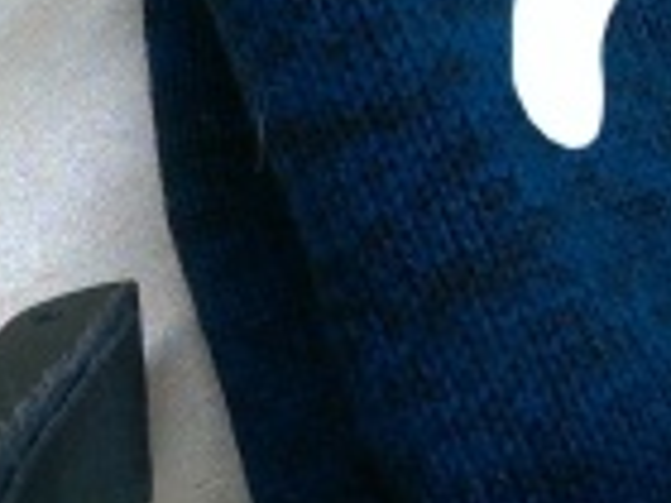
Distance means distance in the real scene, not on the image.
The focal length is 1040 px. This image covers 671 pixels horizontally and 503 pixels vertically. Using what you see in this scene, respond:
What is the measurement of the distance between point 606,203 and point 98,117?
0.200 ft

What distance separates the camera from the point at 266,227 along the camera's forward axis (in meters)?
0.09

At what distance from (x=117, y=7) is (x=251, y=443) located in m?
0.06

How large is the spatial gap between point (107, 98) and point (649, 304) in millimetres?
67

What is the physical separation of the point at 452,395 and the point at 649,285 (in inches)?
0.75

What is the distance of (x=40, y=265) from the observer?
0.370 feet

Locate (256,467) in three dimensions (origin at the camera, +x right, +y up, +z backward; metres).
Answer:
(-0.007, -0.021, -0.099)

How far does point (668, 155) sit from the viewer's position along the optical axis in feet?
0.29

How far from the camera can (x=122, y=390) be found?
0.09 m

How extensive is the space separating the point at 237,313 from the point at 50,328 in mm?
17

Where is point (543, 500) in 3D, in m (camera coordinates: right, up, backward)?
(0.016, -0.019, -0.076)

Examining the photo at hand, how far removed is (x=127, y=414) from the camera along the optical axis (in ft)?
0.29

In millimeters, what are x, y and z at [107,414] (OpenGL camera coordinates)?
(-18, -13, -84)

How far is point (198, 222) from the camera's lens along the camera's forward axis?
103 mm

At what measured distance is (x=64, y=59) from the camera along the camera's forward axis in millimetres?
121

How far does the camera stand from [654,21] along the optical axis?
0.09 meters

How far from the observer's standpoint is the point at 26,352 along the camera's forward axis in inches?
3.15
